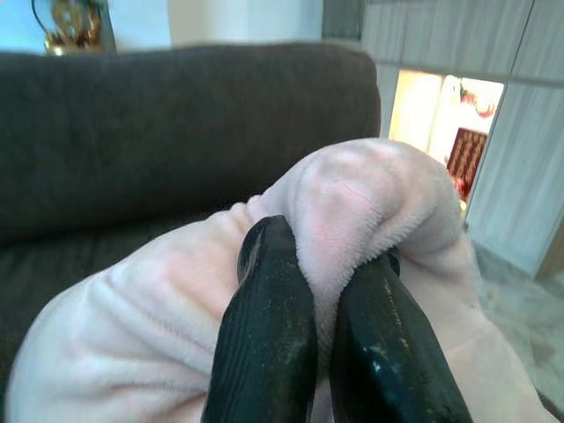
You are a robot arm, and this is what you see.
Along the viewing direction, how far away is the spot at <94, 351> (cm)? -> 9.8cm
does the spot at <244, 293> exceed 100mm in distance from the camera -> no
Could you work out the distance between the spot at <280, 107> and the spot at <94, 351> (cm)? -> 43.0cm
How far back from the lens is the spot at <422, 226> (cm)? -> 8.2cm
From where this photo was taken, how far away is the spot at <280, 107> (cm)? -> 48.8cm
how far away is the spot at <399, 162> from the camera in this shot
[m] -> 0.080m
